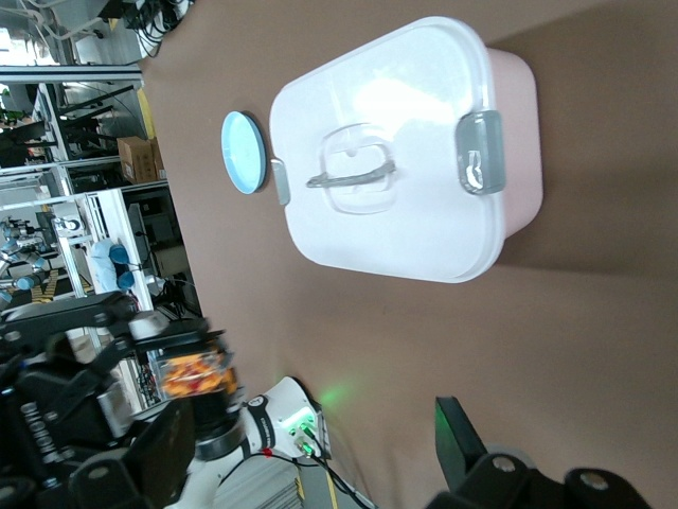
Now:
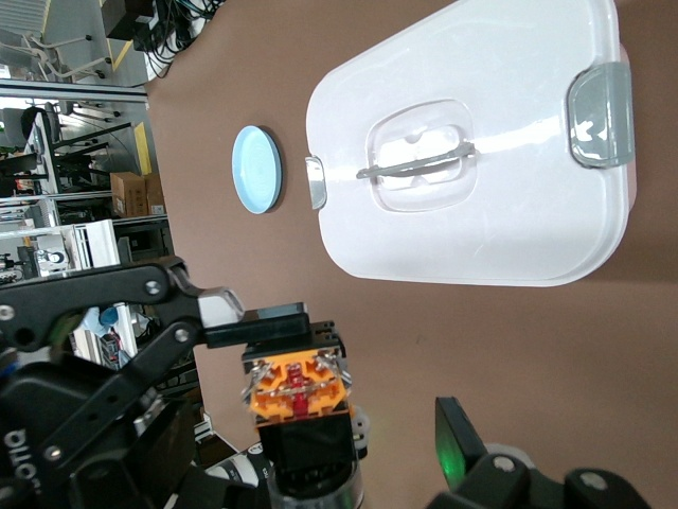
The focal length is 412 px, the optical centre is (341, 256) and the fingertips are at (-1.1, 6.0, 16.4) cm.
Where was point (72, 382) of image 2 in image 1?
[59, 373]
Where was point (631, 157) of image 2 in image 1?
[503, 185]
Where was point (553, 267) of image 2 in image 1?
[452, 269]
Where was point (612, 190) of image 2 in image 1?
[490, 211]
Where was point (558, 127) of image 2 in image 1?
[450, 159]
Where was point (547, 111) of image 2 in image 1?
[442, 145]
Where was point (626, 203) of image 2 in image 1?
[502, 220]
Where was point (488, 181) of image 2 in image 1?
[406, 196]
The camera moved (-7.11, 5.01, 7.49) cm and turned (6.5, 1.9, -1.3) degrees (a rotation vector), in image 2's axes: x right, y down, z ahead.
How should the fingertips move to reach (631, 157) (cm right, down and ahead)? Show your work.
In image 1: (503, 185)
Lens distortion: small
Corrected for the turn = (503, 185) rotated by (-6.5, -1.9, 1.3) degrees = (487, 236)
Shift in x = 487 − 631 = -144 px
Pixels from centre = 487 − 341 = 146 px
Depth = (focal length × move right − pixels from centre × move ahead) ÷ shift = (412 × (-7.11) − 146 × 7.49) ÷ (-144) = (-2929.32 − 1093.54) ÷ (-144) = -4022.86 ÷ (-144) = 27.9 cm
Right of the camera ≈ 20.0 cm
Down from the camera ≈ -6.8 cm
Offset = (right, down, depth) − fingertips = (20.0, -6.8, 27.9) − (-1.1, 6.0, 16.4) = (21.1, -12.8, 11.5) cm
Between the fingers? no
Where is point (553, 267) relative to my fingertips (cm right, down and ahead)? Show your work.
In image 1: (452, 269)
Lens distortion: small
Corrected for the turn = (452, 269) rotated by (-6.5, -1.9, 1.3) degrees = (438, 318)
Shift in x = 438 − 553 = -115 px
Pixels from centre = 438 − 341 = 97 px
Depth = (focal length × move right − pixels from centre × move ahead) ÷ shift = (412 × (-7.11) − 97 × 7.49) ÷ (-115) = (-2929.32 − 726.53) ÷ (-115) = -3655.85 ÷ (-115) = 31.8 cm
Right of the camera = (x − centre x) × depth ÷ focal length = (553 − 341) × 31.8 ÷ 412 = 16.4 cm
Down from the camera = (y − centre y) × depth ÷ focal length = (267 − 256) × 31.8 ÷ 412 = 0.8 cm
Offset = (right, down, depth) − fingertips = (16.4, 0.8, 31.8) − (-1.1, 6.0, 16.4) = (17.5, -5.2, 15.4) cm
Between the fingers? no
